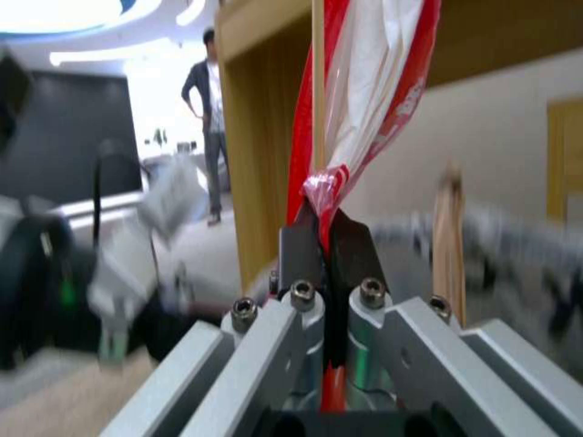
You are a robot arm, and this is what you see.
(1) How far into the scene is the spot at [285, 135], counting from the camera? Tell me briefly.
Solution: The spot at [285, 135] sits about 939 mm away.
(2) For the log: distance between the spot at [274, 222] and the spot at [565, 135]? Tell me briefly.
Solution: ~686 mm
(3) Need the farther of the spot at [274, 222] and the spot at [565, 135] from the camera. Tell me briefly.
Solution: I think the spot at [274, 222].
